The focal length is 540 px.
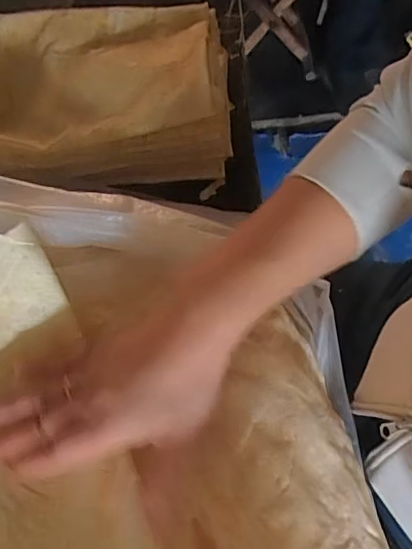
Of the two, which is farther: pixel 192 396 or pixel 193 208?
pixel 193 208

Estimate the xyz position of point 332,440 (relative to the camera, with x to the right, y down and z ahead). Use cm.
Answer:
(9.2, 12.1, 38.7)

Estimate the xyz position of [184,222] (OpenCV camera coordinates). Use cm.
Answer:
(-1.7, -4.0, 42.5)

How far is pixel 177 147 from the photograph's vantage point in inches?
20.37

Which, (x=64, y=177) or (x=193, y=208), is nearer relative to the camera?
(x=193, y=208)

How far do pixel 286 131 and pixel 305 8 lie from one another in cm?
34.6

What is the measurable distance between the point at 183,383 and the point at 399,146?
208 mm

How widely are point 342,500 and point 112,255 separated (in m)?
0.245

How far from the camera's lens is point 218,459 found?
0.360 meters

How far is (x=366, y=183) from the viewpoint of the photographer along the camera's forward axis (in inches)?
13.86

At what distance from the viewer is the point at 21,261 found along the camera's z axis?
39.4 cm

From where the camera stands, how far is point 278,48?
1766 millimetres

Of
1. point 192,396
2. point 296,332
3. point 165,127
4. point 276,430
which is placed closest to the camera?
point 192,396

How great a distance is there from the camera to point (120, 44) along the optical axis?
567 millimetres

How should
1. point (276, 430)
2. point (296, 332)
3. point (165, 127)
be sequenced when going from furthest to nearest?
point (165, 127)
point (296, 332)
point (276, 430)

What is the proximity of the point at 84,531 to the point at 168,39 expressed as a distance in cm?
46.1

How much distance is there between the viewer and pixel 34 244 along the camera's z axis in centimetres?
39.9

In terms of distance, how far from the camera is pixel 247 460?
36.5 cm

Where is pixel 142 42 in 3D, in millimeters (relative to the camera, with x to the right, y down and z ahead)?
(-64, -234, 567)

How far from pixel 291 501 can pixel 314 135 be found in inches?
55.20

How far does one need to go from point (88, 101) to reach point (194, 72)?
0.105 m

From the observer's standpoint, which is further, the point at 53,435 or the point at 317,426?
the point at 317,426

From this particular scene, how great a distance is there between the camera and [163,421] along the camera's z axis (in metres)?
0.324
